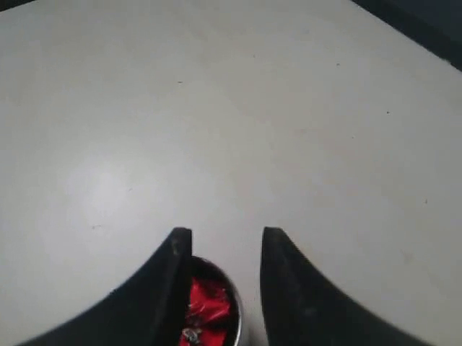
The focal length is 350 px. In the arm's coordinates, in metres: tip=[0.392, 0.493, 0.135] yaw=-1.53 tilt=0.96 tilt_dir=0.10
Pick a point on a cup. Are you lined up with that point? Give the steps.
Cup: at (234, 311)
Spot straight below the gripper: (238, 302)
Error right in the image ≈ -0.001 m
Error up in the image ≈ -0.004 m
Image right, in the arm's axes = (cos(yaw), sin(yaw)) = (cos(-1.53), sin(-1.53)) = (0.041, -0.999)
Image up, in the arm's axes = (-sin(yaw), cos(yaw)) = (0.999, 0.041)
Move = error right × image right + error up × image up = -0.001 × (0.041, -0.999) + (-0.004) × (0.999, 0.041) = (-0.004, 0.001) m
Goal = tip + move = (0.392, 0.493) + (-0.004, 0.001) = (0.388, 0.494) m
Distance to move = √((-0.004)² + 0.001²) = 0.004 m
Lined up (within 0.02 m)? 0.004 < 0.02, so yes
